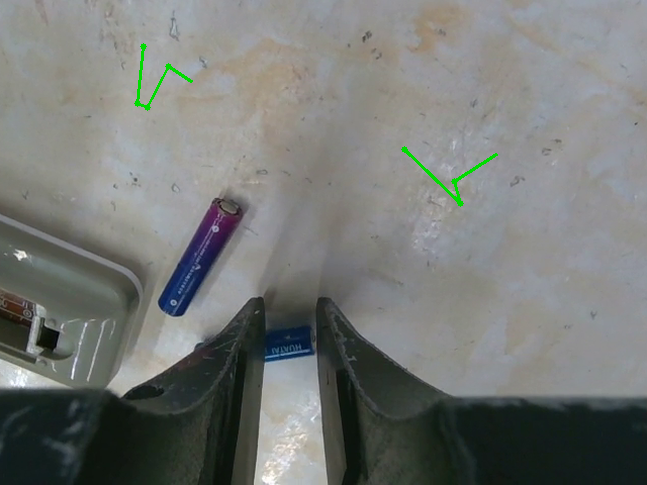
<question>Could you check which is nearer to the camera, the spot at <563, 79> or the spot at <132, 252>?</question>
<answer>The spot at <563, 79>.</answer>
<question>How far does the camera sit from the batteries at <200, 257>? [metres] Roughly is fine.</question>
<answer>~0.14 meters.</answer>
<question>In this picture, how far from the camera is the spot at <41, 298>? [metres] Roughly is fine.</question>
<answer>~0.13 meters.</answer>
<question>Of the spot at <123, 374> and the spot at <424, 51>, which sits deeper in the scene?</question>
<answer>The spot at <123, 374>.</answer>
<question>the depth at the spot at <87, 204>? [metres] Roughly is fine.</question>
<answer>~0.14 meters.</answer>
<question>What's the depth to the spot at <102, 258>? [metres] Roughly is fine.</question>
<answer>~0.14 meters.</answer>
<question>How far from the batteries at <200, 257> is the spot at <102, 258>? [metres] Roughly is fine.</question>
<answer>~0.04 meters.</answer>
